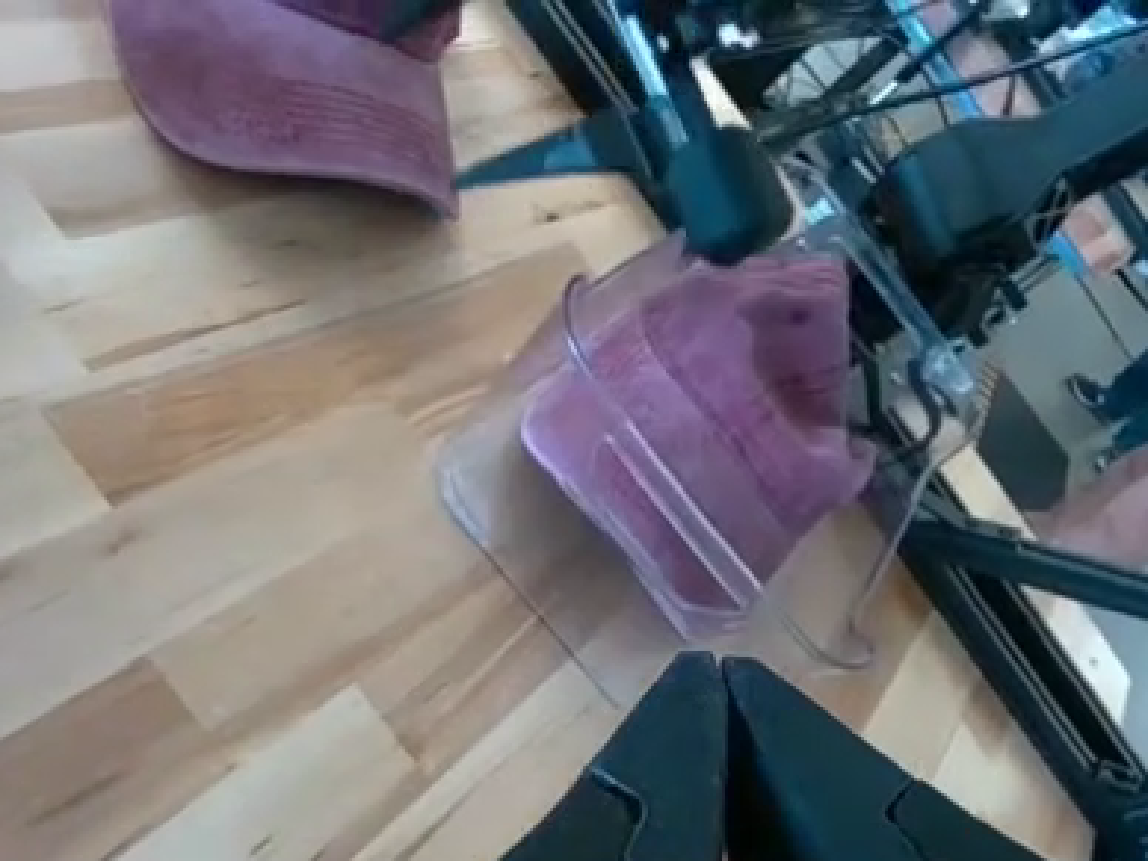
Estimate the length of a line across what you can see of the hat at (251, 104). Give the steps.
True size ≈ 13.0 cm
Opposite edges: (138, 103), (446, 108)
Apparent size = √((446 − 138)² + (108 − 103)²) = 308 px
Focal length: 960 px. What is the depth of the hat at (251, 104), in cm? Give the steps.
Depth = focal length × true size ÷ apparent size = 960 × 13.0 ÷ 308 = 40.5 cm
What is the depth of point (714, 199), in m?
0.319
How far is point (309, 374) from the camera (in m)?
0.369
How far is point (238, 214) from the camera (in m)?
0.379
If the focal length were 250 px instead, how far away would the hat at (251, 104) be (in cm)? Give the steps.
Depth = focal length × true size ÷ apparent size = 250 × 13.0 ÷ 308 = 10.6 cm
